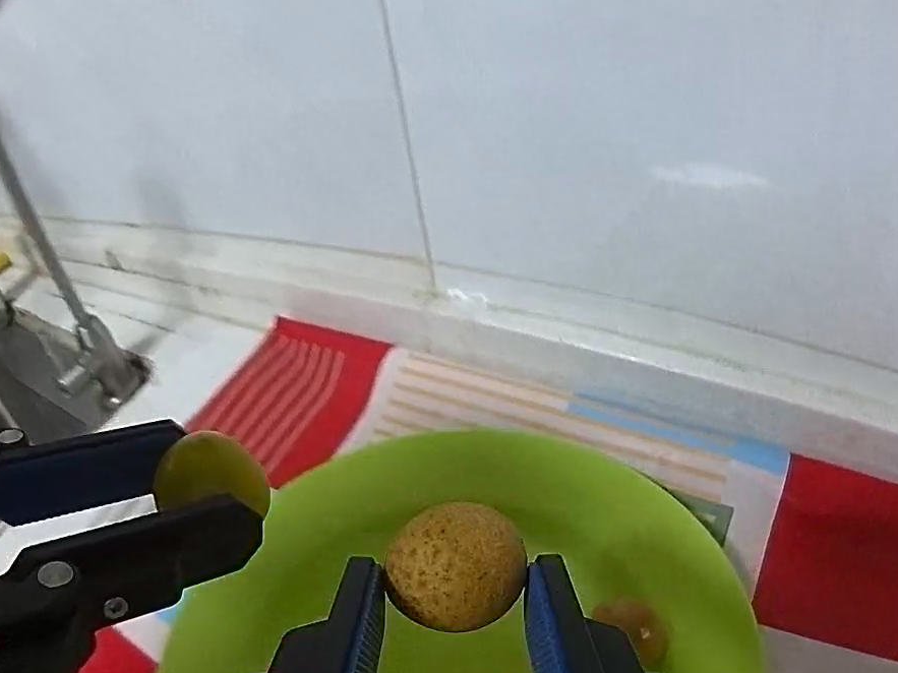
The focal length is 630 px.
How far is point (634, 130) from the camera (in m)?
0.207
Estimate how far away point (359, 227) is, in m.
0.313
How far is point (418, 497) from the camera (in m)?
0.259
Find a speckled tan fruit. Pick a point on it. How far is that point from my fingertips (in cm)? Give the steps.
Where the fingertips would meet: pixel (458, 578), depth ≈ 12.9 cm
Speckled tan fruit: pixel (458, 561), depth ≈ 11.2 cm
Forward = object depth - fingertip depth = 11.2 - 12.9 = -1.7 cm
Right of the fingertips ≈ 0.0 cm
Down from the fingertips ≈ -0.8 cm
Distance = sqrt(forward^2 + right^2 + down^2) = sqrt((-1.7)^2 + 0.0^2 + (-0.8)^2) = 1.9 cm
